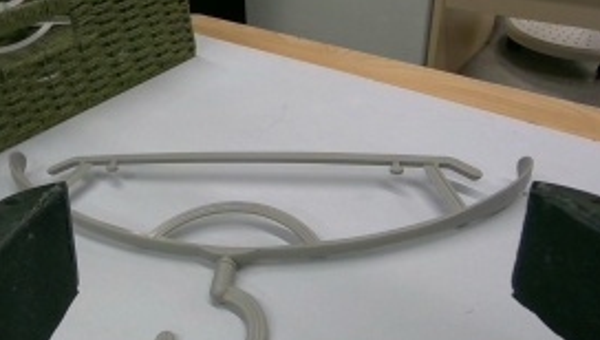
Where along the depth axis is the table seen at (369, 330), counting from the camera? 276 mm
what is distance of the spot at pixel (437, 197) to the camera 365 mm
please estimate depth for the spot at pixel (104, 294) 298 mm
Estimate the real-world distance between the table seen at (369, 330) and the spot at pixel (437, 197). 129 mm
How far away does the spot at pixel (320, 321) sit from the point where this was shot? 281 mm
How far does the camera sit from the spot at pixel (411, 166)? 374 mm
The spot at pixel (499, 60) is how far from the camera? 1851 mm
